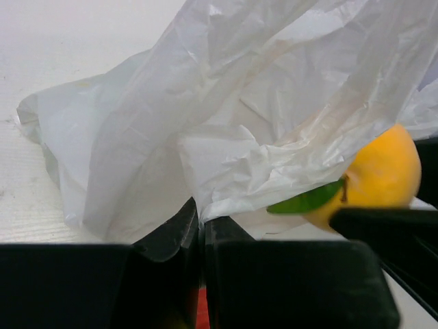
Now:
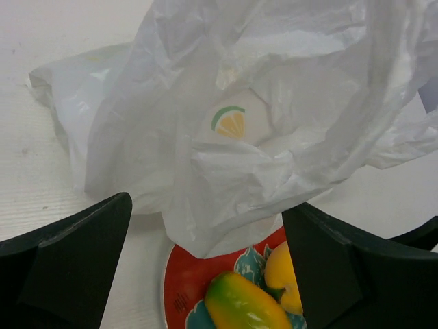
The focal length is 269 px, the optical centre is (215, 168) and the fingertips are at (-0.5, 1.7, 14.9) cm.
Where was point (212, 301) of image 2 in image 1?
out of view
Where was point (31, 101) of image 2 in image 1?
[17, 139]
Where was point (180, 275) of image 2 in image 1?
out of view
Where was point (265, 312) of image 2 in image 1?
out of view
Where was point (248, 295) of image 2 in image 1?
out of view
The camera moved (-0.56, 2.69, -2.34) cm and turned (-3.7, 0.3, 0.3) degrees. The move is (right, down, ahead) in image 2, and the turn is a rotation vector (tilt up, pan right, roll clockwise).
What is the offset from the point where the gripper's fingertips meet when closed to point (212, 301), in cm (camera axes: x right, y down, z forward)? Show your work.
Same point in image 1: out of view, so can't triangulate
Estimated depth ≈ 27.0 cm
Right of the camera ≈ -0.3 cm
Down from the camera ≈ 13.5 cm
Offset = (right, down, depth) - fingertips = (-0.3, 13.5, 27.0) - (-0.5, 1.7, 14.9) = (0.2, 11.8, 12.1) cm
If I closed now, would that point be between the fingertips? no
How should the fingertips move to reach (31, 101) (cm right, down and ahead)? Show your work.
Same point in image 1: (17, 139)
Lens distortion: small
Without the rotation = (17, 139) rotated by (3.7, -0.3, -0.3) degrees = (13, 122)
Parallax in y = 122 - 101 = 21 px
Pixels from centre = 122 - 168 = -46 px
Depth = (focal length · move down - pixels from centre · move ahead) / parallax = (269 · 2.69 - (-46) · (-2.34)) / 21 = (723.61 - 107.64) / 21 = 615.97 / 21 = 29.3 cm
Right of the camera ≈ -20.4 cm
Down from the camera ≈ -7.4 cm
Offset = (right, down, depth) - fingertips = (-20.4, -7.4, 29.3) - (-0.5, 1.7, 14.9) = (-19.9, -9.1, 14.4) cm
If I closed now, would that point be between the fingertips? no
